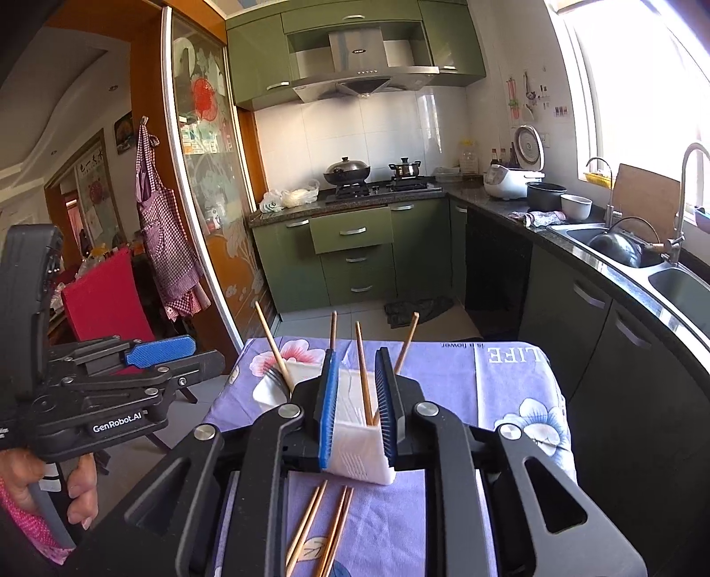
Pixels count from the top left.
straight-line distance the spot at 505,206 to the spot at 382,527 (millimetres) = 1278
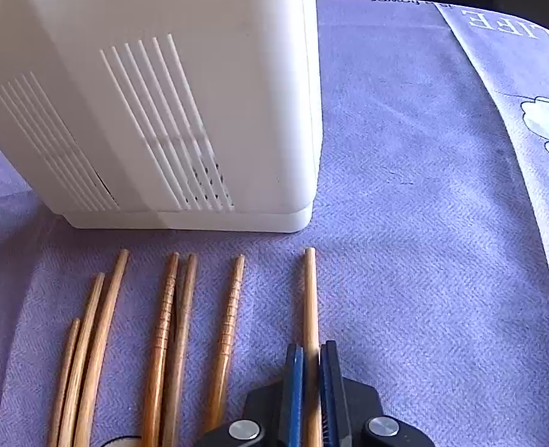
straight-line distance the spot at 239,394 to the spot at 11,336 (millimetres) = 127
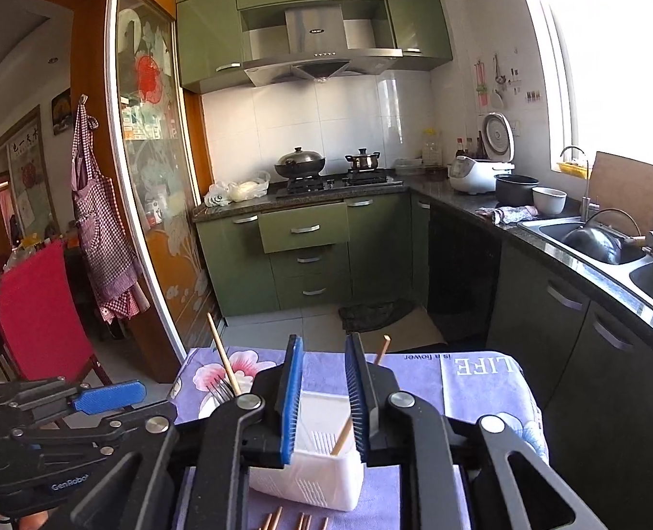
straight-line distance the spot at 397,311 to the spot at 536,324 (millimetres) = 1193
